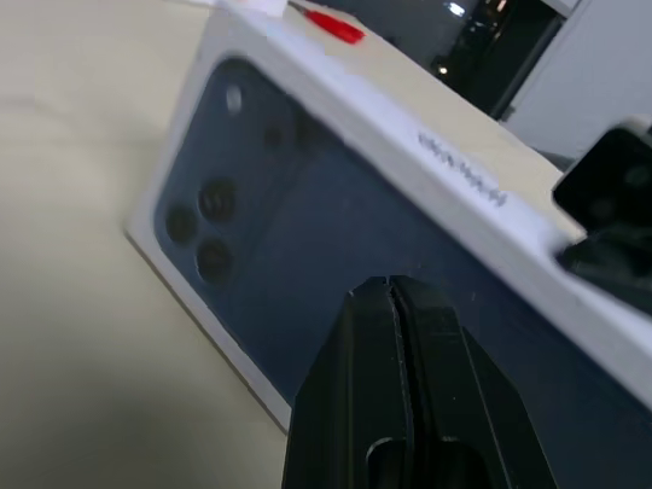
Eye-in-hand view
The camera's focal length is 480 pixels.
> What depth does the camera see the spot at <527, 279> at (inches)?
4.3 inches.
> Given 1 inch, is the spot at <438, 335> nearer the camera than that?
No.
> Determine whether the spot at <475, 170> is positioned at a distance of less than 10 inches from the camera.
Yes.
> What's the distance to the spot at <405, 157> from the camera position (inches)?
4.8 inches.
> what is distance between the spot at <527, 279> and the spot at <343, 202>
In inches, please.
2.1 inches.
